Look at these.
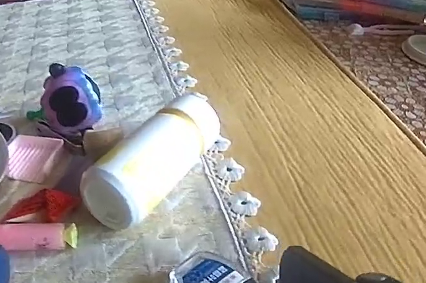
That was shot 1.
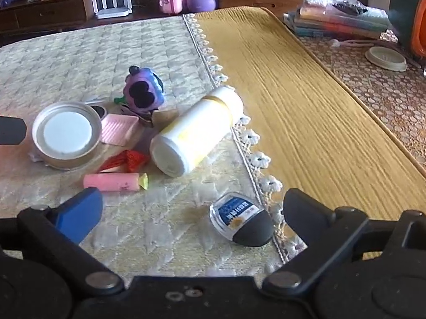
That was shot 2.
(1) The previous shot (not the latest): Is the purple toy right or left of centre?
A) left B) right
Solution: A) left
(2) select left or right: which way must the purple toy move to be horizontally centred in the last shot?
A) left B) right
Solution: B) right
